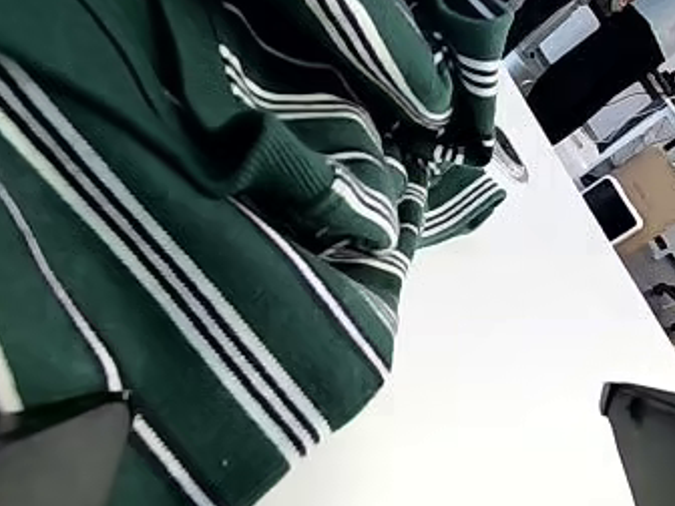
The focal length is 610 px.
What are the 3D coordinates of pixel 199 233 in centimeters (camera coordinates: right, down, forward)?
(-2.6, -0.3, 12.2)

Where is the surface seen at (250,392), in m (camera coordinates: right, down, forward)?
(-0.017, 0.027, 0.118)

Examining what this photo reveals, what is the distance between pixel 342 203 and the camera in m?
0.15

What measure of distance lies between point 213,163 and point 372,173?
2.45 inches

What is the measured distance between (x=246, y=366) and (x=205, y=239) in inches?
1.02

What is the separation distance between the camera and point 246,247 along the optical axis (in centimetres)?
12.6

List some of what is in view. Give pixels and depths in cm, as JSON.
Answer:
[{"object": "hem", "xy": [266, 167], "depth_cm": 13.8}]

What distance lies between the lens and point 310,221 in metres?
0.15

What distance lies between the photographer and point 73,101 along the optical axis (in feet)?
0.39

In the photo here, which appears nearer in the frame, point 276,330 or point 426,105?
point 276,330

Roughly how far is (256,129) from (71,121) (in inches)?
1.42

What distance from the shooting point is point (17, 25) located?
11.6 cm

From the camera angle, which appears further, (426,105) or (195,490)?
(426,105)

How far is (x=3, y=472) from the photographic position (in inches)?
2.67

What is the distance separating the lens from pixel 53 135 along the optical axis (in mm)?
115

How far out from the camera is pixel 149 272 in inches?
4.55

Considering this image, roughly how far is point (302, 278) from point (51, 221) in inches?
1.85

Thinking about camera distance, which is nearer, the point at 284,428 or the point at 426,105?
the point at 284,428
